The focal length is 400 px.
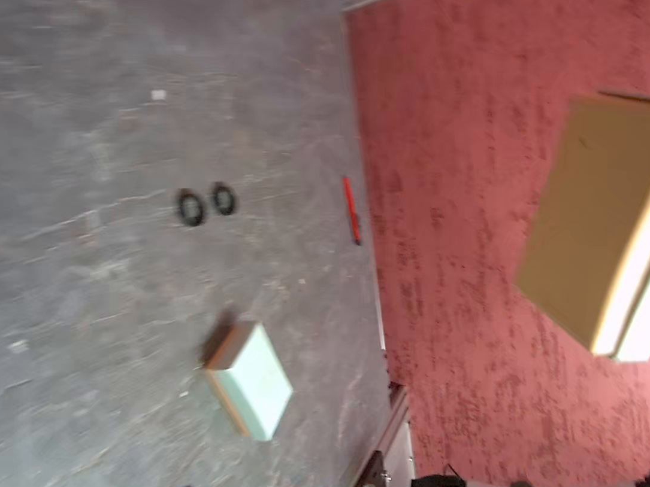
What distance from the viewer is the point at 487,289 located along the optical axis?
74.3 centimetres

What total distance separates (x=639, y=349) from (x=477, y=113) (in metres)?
0.674

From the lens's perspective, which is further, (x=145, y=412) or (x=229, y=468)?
(x=229, y=468)

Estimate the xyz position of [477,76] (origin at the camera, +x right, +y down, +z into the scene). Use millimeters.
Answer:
(276, -276, 727)

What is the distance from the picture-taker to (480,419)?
2.511 feet

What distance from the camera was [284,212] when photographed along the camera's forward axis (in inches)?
17.94

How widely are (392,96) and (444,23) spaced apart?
14.5cm

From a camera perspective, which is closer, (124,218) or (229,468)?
(124,218)

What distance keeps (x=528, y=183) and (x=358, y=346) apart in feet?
1.335

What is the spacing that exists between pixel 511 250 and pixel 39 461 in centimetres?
71.5

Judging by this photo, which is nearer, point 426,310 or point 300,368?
point 300,368

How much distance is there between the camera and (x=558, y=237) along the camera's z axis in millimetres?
148

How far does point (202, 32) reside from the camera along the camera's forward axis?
0.363m

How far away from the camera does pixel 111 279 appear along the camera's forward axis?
0.252m

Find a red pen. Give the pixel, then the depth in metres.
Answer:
(353, 211), 0.637 metres

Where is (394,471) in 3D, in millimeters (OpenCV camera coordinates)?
(126, 386, 691)

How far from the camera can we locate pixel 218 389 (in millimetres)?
318

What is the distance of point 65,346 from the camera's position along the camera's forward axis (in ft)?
0.728
